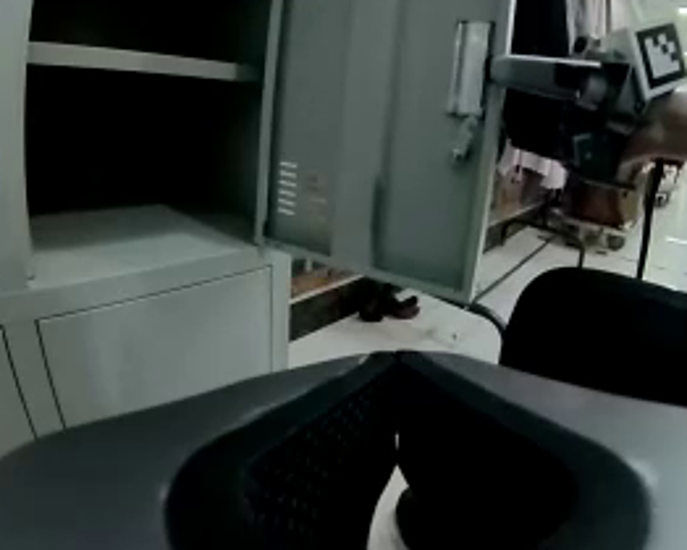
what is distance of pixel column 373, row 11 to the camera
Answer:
About 0.30 meters.
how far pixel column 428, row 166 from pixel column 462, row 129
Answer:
My estimate is 0.05 meters.
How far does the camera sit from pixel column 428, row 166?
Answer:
That's 0.33 meters.
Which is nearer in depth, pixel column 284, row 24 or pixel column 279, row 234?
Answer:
Should be pixel column 284, row 24.
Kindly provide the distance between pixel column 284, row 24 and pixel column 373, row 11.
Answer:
approx 0.11 meters
